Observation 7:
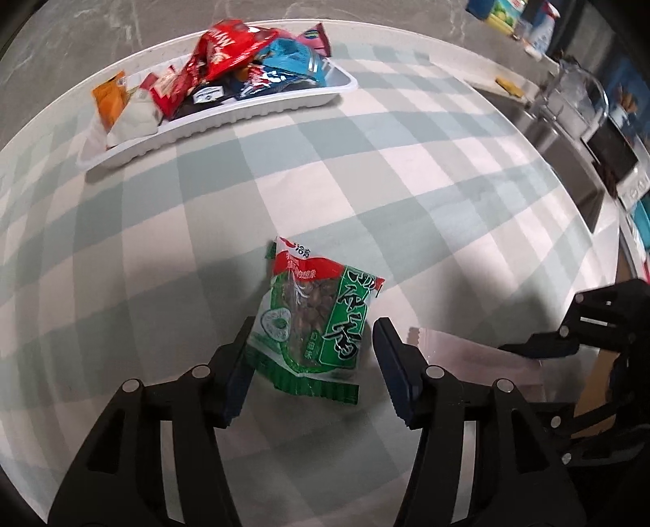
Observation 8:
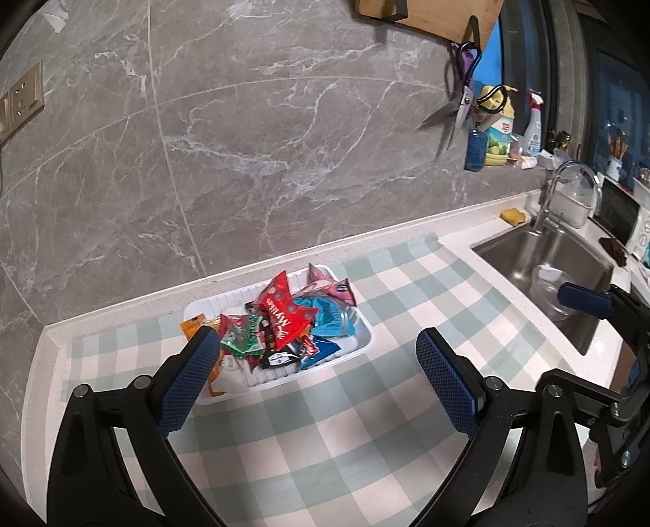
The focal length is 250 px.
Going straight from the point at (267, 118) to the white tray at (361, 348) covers thirty-five centimetres.
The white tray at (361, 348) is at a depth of thirty-two centimetres.
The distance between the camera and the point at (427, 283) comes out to forty-five centimetres.
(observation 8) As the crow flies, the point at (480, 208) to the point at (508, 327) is forty centimetres.
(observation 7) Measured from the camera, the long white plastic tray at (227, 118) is eighteen centimetres away.
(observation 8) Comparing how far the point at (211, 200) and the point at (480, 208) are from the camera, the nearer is the point at (211, 200).
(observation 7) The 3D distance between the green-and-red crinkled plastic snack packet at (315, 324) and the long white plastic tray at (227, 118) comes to eighteen centimetres.
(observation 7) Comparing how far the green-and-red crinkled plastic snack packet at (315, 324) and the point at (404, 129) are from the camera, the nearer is the green-and-red crinkled plastic snack packet at (315, 324).
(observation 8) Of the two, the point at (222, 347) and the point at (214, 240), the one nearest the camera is the point at (222, 347).
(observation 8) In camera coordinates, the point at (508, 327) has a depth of thirty-four centimetres.
